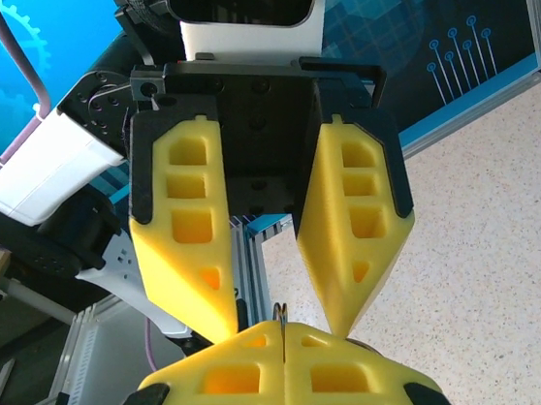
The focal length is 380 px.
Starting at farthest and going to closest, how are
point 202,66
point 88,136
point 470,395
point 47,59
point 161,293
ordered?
point 47,59, point 470,395, point 88,136, point 202,66, point 161,293

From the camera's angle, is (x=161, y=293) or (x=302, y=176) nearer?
(x=161, y=293)

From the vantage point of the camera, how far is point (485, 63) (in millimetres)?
733

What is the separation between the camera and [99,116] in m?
0.24

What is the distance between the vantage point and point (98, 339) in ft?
3.15

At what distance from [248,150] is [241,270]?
68.0cm

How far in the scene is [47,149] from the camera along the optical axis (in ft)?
0.96

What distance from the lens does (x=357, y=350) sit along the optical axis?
2.92 inches

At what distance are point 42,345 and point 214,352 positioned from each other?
3.08 meters

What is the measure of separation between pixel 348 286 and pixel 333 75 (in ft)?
0.26

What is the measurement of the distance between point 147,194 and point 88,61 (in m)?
0.65

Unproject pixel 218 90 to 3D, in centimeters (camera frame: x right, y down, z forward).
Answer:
(-1.8, -3.9, 13.4)

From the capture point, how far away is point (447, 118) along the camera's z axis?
765 millimetres

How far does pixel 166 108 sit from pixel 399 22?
0.67 m

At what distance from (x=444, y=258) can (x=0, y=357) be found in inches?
132.36

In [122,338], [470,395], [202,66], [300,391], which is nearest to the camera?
[300,391]

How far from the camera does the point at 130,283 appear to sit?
0.49 m

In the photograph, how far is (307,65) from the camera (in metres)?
0.14

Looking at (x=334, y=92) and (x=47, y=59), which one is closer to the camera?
(x=334, y=92)

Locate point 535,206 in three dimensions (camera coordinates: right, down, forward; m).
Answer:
(0.380, 0.006, 0.530)

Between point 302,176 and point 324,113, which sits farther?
point 302,176

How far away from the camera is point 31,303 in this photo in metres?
2.08

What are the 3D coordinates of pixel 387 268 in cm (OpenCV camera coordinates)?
(3.3, 1.9, 10.6)
